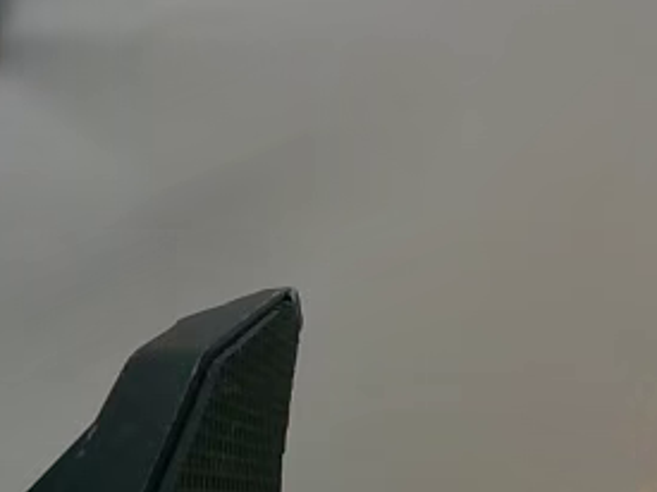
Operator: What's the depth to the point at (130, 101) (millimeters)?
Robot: 211
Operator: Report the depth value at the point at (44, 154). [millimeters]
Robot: 204
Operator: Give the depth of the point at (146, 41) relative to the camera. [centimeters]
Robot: 21.7
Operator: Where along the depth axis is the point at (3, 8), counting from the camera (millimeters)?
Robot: 218
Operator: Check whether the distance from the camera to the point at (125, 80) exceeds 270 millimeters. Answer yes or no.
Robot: No.
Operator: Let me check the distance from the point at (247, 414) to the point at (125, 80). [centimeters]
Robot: 14.2
